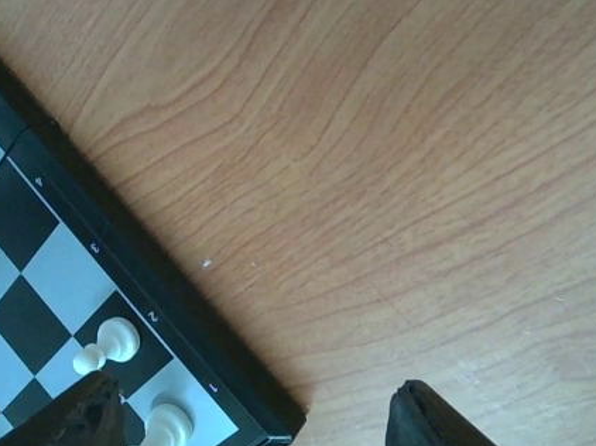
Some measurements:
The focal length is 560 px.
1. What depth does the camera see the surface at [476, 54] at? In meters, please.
around 0.150 meters
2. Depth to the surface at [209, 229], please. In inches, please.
around 7.5 inches
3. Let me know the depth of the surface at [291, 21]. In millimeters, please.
around 163 millimeters
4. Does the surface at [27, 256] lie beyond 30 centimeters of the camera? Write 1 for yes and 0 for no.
0
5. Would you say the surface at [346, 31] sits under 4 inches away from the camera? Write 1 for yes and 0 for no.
0
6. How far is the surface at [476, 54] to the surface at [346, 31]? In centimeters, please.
around 3.6 centimeters
